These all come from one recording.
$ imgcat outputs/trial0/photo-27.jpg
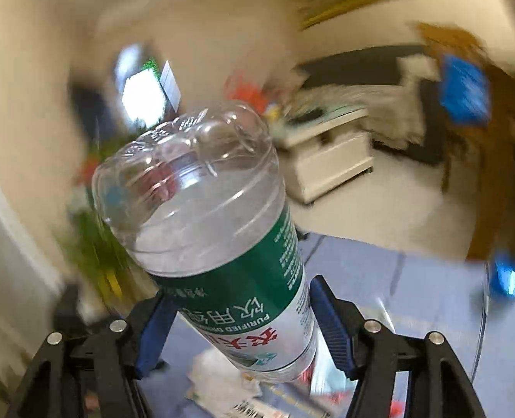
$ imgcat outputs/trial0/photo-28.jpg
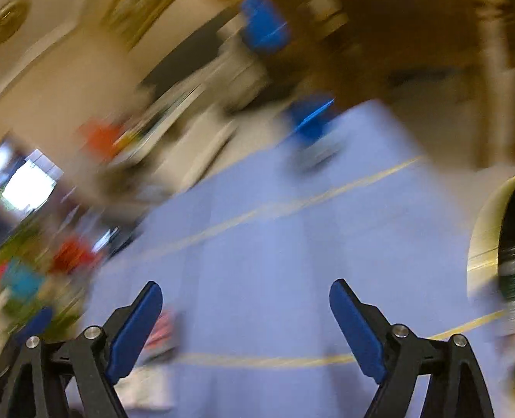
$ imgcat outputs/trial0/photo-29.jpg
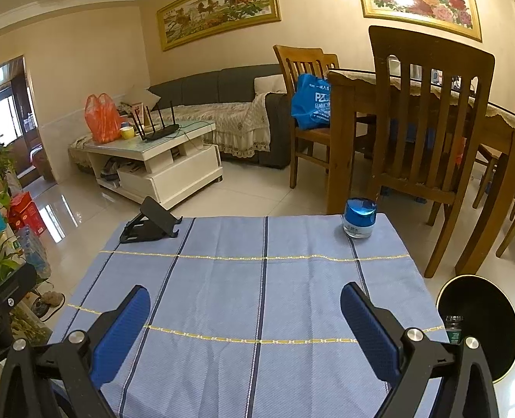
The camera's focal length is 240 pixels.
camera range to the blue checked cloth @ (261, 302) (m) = 0.3
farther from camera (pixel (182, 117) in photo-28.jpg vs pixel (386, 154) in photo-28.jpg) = pixel (182, 117) in photo-28.jpg
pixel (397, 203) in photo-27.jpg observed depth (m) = 1.1
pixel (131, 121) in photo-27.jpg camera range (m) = 2.9
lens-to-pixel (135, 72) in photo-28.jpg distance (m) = 2.8
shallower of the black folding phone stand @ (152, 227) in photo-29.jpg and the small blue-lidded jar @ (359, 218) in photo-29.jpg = small blue-lidded jar
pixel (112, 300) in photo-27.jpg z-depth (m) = 0.7
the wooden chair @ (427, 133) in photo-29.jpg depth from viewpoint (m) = 0.6
